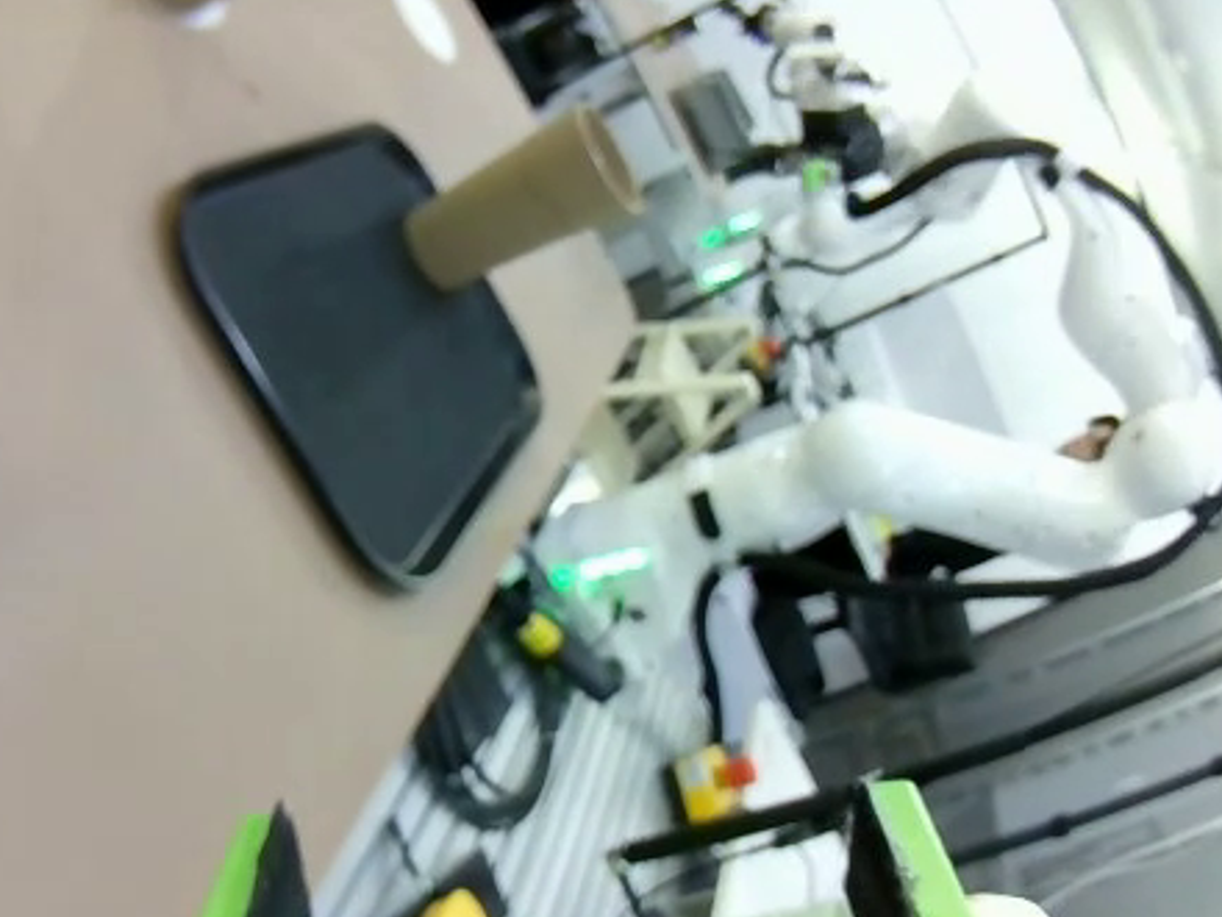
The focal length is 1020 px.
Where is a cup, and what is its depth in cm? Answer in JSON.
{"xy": [562, 182], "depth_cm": 67.1}
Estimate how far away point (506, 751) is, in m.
0.881
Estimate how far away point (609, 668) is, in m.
1.025
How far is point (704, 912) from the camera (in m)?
1.026
